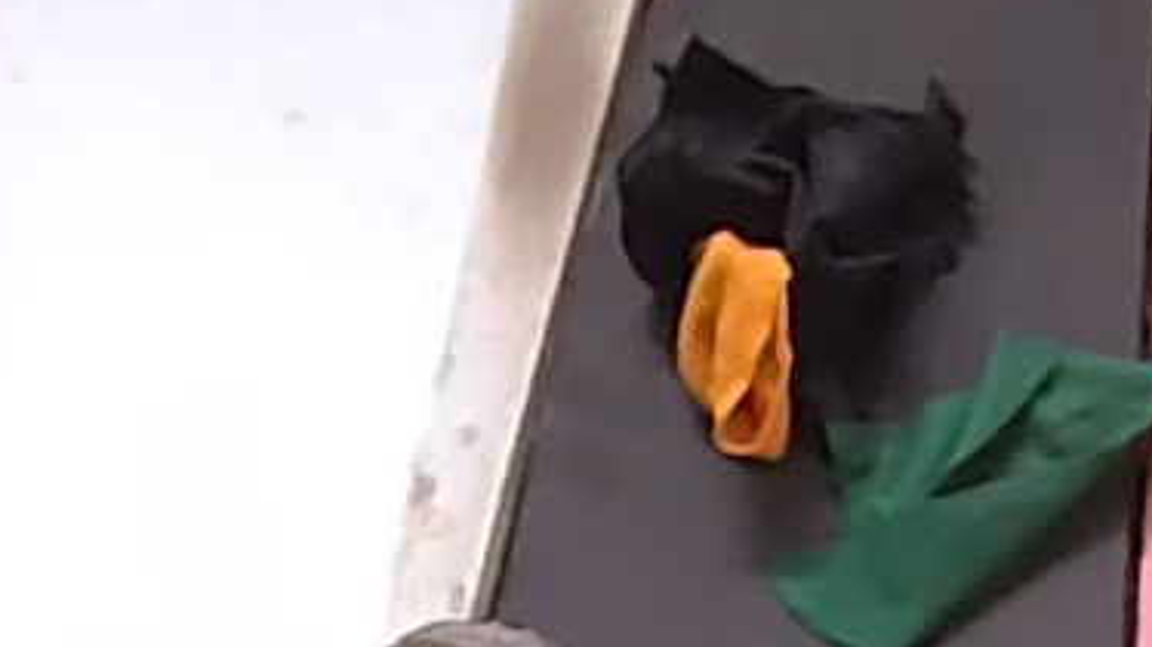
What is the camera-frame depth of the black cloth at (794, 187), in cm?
72.7
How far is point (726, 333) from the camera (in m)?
0.68
